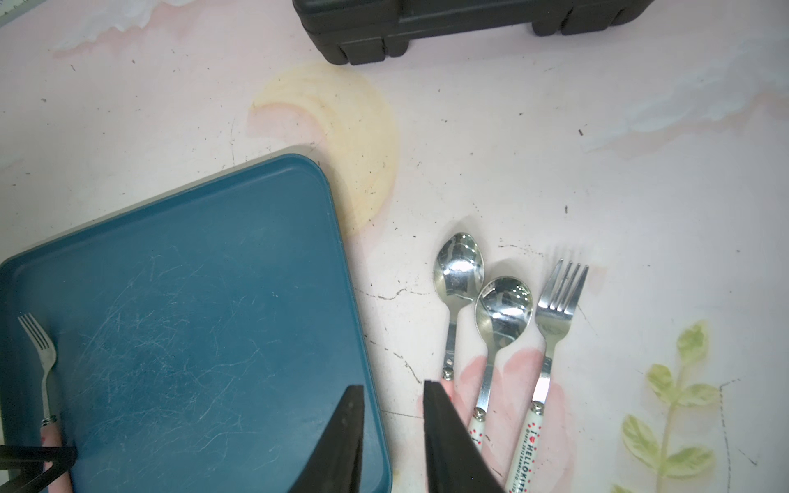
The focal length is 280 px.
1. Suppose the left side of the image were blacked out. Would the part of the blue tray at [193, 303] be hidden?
yes
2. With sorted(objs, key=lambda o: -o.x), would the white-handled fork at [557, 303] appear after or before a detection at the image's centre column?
before
